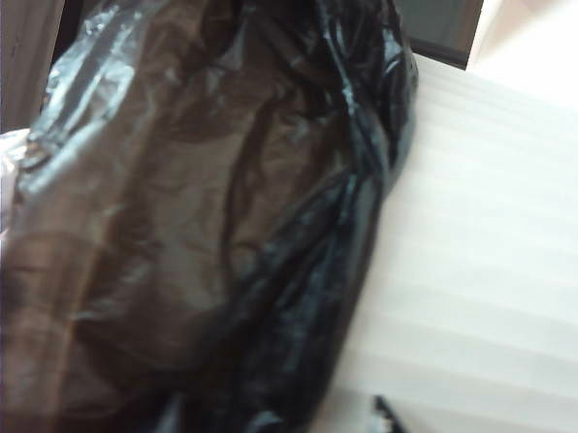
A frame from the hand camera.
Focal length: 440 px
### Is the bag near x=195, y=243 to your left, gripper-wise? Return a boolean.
true

